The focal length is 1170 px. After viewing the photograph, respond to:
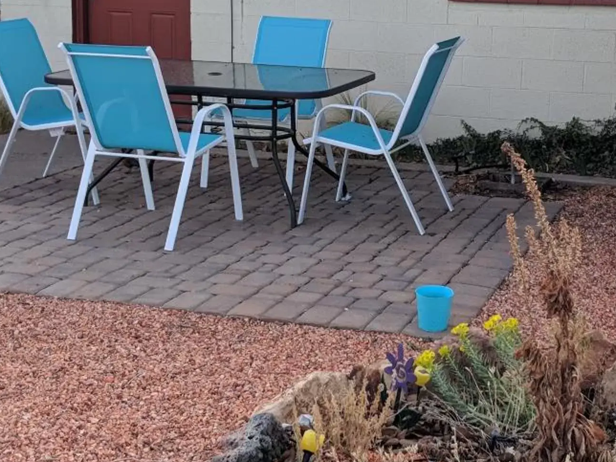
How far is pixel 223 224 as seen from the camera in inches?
234

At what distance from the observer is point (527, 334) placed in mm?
4210

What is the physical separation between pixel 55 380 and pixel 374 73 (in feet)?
12.0

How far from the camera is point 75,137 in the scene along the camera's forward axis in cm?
852

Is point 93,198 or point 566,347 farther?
point 93,198

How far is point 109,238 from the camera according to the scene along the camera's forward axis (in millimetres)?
5685

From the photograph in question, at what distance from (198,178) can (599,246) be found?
2.56m

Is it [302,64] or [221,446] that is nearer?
[221,446]

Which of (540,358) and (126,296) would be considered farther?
(126,296)

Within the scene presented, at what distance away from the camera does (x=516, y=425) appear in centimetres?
315

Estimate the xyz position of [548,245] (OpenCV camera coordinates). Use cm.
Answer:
(61, 4, 290)

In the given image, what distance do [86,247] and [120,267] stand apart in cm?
41

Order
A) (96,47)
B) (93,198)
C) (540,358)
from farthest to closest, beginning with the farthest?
(93,198)
(96,47)
(540,358)

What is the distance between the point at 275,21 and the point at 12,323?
336 centimetres

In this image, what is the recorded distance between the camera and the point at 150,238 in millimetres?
5678

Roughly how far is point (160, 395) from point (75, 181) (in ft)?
11.1

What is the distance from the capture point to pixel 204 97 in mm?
6580

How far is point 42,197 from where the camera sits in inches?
257

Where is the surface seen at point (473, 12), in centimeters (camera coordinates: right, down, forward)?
(109, -144, 760)

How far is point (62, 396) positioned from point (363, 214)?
2.71 meters

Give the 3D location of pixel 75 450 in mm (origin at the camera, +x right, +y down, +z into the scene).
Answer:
(-649, 615, 3345)

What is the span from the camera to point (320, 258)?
531 centimetres

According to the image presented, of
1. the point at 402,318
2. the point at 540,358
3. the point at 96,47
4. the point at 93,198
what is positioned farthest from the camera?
the point at 93,198
